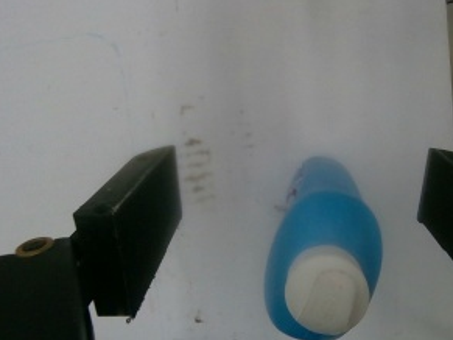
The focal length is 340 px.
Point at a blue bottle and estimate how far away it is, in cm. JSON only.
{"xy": [324, 258], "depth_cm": 12.4}
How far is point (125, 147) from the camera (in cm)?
33.5
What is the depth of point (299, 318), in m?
0.127
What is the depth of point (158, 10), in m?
0.318
